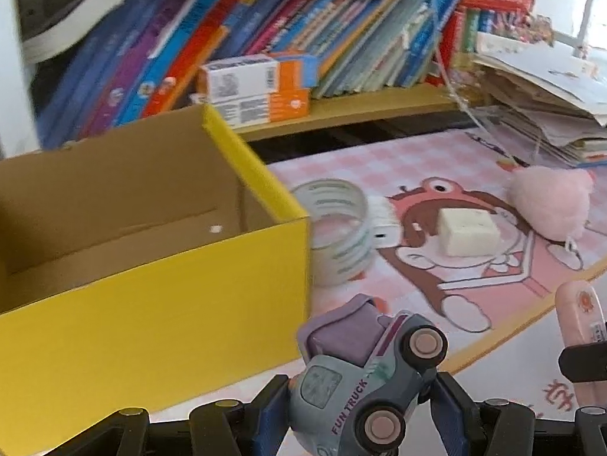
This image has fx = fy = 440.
**Question:** From the viewpoint of someone looking out from the camera, is the yellow cardboard box near 172,235 on their right or left?
**Answer:** Left

**Question:** Trimming the picture from its right side, which would disappear sooner: the white charger block near 467,230 or the grey toy car?
**Answer:** The white charger block

**Question:** Moving sideways at a steady speed, the white charger block near 467,230 would exit the picture quickest by heading which way, left or right?
**Answer:** Right

**Question:** Which statement about distance from the camera is false: the grey toy car is nearer or the white charger block near 467,230 is nearer?
**Answer:** The white charger block is nearer

**Question:** If you pan a magnifier downward starting at the photo's top edge, which of the grey toy car or the white charger block near 467,230 does it pass over first?
**Answer:** The white charger block

